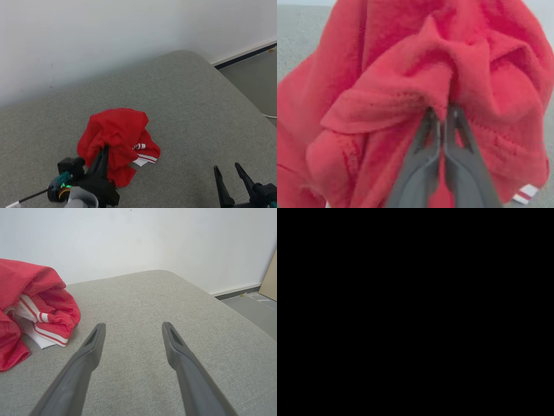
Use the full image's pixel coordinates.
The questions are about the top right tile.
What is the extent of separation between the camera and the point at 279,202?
6.19 inches

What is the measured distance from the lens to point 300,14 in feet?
1.084

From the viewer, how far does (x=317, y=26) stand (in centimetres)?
31.8

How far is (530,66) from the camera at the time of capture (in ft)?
0.381

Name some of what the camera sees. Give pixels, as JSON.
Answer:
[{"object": "garment", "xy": [439, 60]}]

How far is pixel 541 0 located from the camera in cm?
84.6

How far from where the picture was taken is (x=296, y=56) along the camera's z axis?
0.262 metres
